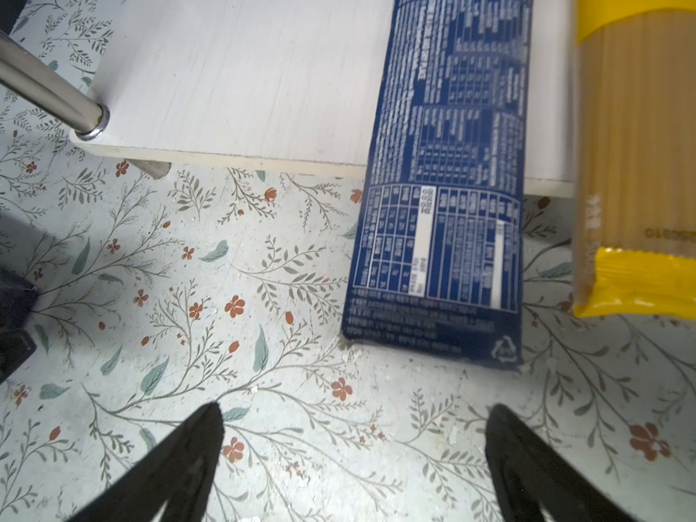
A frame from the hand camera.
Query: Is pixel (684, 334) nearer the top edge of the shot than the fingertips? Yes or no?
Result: Yes.
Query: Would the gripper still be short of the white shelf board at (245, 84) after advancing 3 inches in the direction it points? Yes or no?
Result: yes
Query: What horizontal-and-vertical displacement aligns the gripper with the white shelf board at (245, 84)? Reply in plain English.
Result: Move the gripper 3.2 inches left and 3.8 inches up.
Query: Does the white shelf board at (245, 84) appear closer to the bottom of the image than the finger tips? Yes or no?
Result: No.
